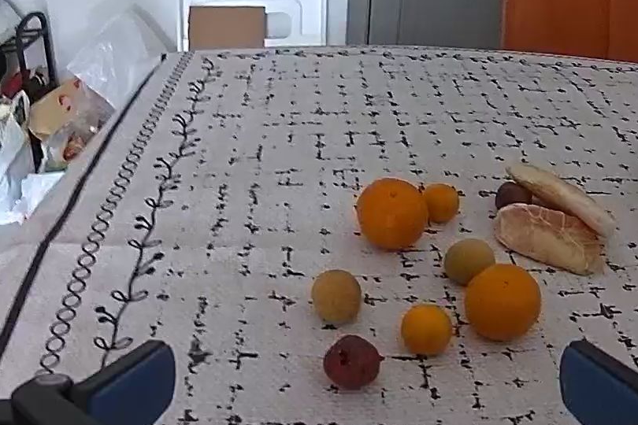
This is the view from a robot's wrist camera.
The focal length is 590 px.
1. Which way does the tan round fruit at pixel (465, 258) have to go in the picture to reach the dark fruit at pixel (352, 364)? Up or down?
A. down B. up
A.
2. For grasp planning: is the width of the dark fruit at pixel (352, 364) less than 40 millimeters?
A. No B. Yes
B.
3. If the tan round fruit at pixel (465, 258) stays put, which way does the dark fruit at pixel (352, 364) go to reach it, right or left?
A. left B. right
B.
